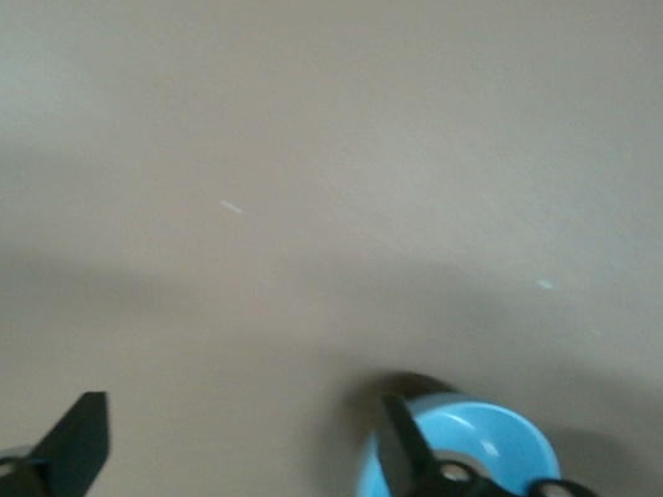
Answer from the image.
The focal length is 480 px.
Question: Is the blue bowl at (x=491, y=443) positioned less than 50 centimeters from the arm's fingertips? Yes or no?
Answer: yes

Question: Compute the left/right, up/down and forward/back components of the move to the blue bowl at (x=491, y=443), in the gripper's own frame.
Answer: right by 15.7 centimeters; down by 8.5 centimeters; forward by 14.7 centimeters

